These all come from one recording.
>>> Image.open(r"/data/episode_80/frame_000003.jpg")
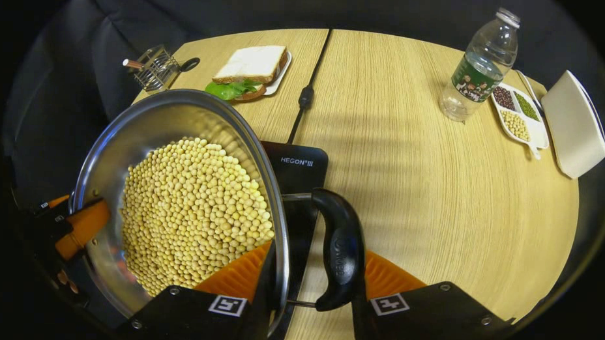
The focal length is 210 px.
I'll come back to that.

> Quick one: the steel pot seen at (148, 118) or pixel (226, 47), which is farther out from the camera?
Pixel (226, 47)
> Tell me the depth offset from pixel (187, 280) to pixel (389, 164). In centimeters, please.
7.3 cm
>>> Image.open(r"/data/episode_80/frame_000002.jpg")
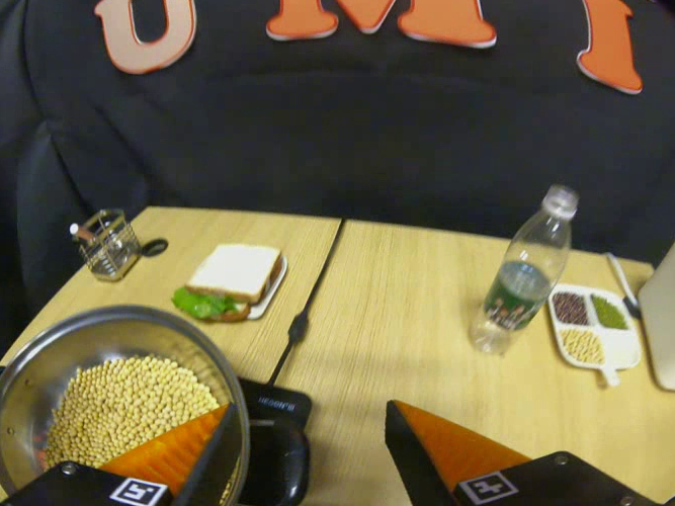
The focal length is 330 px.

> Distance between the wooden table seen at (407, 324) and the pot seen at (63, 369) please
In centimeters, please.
39.9 cm
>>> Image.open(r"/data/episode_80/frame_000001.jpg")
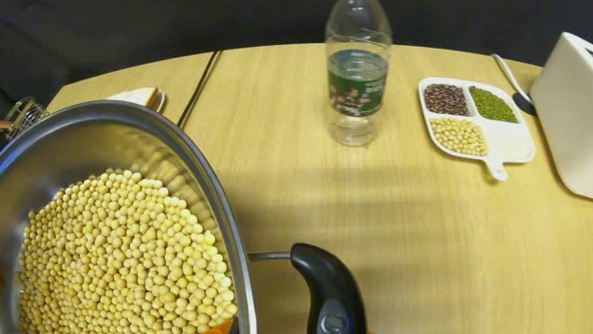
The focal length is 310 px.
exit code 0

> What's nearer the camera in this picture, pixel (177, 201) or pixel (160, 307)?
Pixel (160, 307)
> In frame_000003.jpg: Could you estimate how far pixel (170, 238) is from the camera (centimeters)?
17.5 cm
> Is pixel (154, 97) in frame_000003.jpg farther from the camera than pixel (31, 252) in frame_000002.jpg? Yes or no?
No
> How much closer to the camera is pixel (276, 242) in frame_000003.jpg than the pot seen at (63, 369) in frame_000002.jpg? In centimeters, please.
12.5 cm
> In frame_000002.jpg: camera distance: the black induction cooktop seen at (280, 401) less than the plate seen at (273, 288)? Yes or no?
Yes
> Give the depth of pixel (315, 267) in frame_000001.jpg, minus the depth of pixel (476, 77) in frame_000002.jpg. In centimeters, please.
-23.4 cm
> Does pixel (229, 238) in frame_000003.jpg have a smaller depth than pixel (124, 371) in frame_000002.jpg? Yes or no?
Yes
